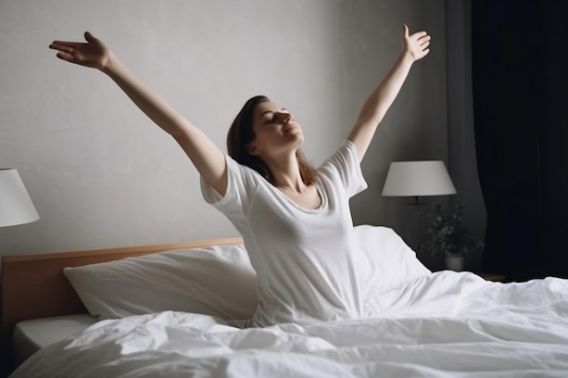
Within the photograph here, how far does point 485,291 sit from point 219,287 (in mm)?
936

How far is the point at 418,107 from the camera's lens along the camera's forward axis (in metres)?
3.88

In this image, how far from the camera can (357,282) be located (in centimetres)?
205

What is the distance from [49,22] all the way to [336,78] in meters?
1.49

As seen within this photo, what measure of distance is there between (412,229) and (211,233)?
4.28 ft

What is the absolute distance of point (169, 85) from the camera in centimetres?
304

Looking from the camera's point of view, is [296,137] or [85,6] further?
[85,6]

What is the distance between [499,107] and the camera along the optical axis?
11.6ft

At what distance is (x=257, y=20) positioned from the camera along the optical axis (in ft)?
10.7

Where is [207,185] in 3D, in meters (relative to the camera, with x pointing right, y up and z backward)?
(-0.22, 0.01, -1.89)

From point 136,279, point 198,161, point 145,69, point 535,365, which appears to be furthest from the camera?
point 145,69

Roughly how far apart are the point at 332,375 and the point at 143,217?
1.83 metres

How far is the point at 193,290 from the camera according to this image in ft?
7.94

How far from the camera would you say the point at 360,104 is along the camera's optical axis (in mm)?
3629

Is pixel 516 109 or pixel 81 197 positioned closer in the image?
pixel 81 197

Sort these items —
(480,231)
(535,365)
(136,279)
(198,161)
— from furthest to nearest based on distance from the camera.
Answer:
(480,231) > (136,279) > (198,161) > (535,365)

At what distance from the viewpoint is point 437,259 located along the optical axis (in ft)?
12.7

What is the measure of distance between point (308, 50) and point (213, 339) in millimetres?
2136

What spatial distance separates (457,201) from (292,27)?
1.45 meters

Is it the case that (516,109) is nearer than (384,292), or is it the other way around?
(384,292)

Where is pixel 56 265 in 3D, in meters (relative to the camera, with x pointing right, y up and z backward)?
(-0.90, -0.30, -2.62)

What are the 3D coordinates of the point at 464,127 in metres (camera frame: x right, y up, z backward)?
(1.05, 0.36, -3.87)

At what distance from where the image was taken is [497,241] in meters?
3.53
